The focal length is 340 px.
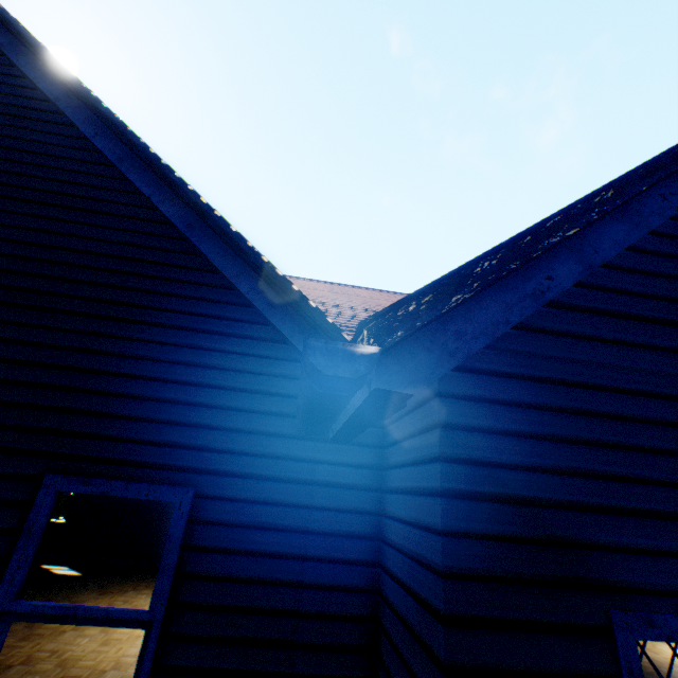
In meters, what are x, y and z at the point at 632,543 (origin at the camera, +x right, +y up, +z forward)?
(1.47, -1.02, 1.69)

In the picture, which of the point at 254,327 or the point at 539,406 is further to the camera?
the point at 254,327

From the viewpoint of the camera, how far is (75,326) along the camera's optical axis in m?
2.91

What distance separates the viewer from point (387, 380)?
1.30 m

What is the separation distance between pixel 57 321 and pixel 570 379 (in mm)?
3910

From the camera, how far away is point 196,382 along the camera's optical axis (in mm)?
2857

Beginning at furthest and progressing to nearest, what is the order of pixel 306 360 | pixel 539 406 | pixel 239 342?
pixel 239 342 → pixel 539 406 → pixel 306 360

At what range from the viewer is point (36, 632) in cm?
570

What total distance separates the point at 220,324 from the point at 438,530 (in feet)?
7.80

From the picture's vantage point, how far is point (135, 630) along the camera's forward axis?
613 cm

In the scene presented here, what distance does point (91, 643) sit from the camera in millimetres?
5543

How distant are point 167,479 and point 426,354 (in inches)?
88.6

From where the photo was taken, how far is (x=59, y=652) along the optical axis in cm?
520

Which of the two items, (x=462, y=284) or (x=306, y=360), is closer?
(x=306, y=360)

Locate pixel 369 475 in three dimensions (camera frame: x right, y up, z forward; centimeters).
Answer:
(24, -110, 274)

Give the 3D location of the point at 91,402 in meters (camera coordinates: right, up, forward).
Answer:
(-1.96, -0.50, 2.69)

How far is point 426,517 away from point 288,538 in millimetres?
1220

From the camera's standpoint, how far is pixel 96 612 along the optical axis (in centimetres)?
217

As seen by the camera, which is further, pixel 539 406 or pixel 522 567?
pixel 539 406

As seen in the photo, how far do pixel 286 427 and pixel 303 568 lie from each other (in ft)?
3.30

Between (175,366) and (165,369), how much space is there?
8 centimetres

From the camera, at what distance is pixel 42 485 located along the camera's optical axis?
7.84ft

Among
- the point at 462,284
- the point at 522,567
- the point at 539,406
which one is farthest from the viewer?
the point at 539,406
